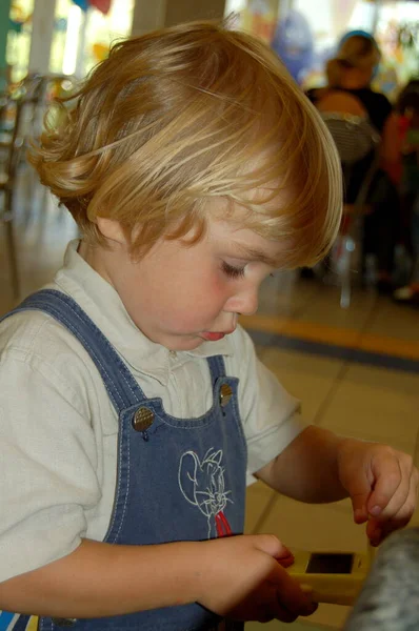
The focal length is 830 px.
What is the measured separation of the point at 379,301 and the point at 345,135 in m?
0.89

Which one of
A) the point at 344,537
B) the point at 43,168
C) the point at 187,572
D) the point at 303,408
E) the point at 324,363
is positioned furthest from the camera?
the point at 324,363

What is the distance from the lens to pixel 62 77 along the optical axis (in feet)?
13.1

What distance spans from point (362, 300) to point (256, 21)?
507 centimetres

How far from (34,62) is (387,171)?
4243 mm

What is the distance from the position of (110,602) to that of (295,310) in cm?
306

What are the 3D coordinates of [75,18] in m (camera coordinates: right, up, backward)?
(-1.28, 2.83, -7.88)

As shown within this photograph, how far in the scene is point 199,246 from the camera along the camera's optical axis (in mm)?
766

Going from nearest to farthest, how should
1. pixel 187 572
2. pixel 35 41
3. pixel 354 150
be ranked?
pixel 187 572 < pixel 354 150 < pixel 35 41

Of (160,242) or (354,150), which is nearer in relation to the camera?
(160,242)

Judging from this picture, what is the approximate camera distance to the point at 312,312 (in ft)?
12.2

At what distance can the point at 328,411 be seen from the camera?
7.68 ft

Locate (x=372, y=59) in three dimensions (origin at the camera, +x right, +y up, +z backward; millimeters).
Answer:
(892, 1406, -4547)

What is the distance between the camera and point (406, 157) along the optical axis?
14.6 ft

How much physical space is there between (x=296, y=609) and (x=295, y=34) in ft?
26.1

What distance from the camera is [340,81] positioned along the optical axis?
178 inches

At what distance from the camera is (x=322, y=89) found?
4.53 m

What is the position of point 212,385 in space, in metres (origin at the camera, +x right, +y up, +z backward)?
(0.00, -0.08, -0.91)

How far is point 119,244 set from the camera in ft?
2.67

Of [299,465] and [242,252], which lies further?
[299,465]

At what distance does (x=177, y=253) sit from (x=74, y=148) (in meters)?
0.16

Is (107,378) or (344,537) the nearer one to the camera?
(107,378)

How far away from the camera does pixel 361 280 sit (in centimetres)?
466
